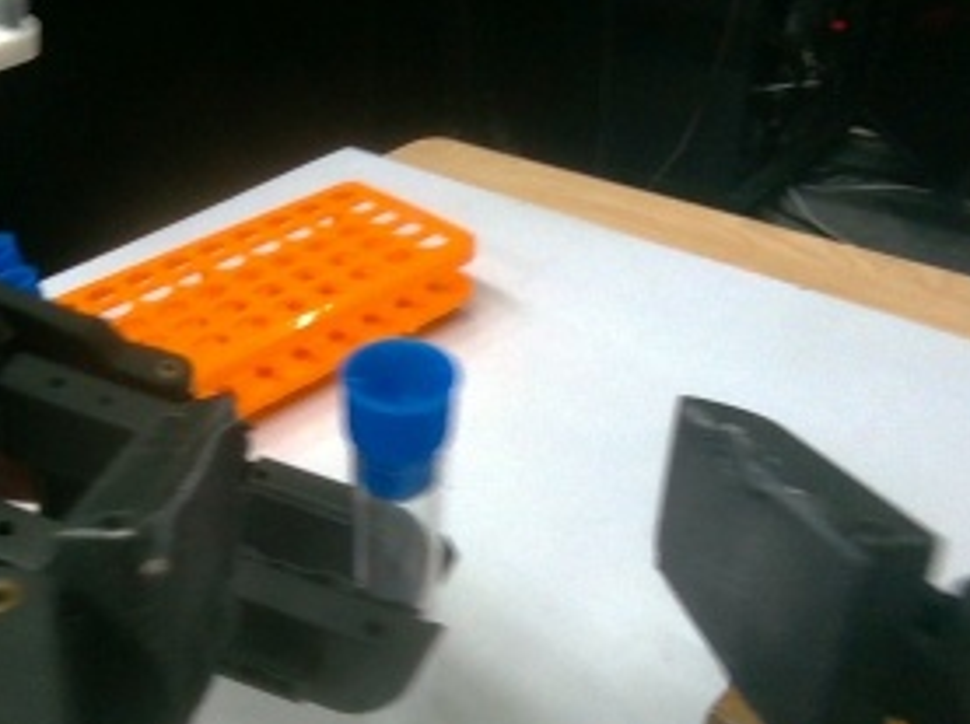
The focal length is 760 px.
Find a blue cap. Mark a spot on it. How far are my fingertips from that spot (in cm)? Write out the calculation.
Where the fingertips would meet: at (436, 456), depth ≈ 11.2 cm
Blue cap: at (397, 368), depth ≈ 10.5 cm
Ahead = object depth − fingertip depth = 10.5 − 11.2 = -0.7 cm
Right of the fingertips ≈ -0.6 cm
Down from the fingertips ≈ -1.2 cm
Straight-line distance = √(ahead² + right² + down²) = √((-0.7)² + (-0.6)² + (-1.2)²) = 1.5 cm
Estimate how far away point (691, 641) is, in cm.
26.0
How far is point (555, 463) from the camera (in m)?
0.335
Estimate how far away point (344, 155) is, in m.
0.655
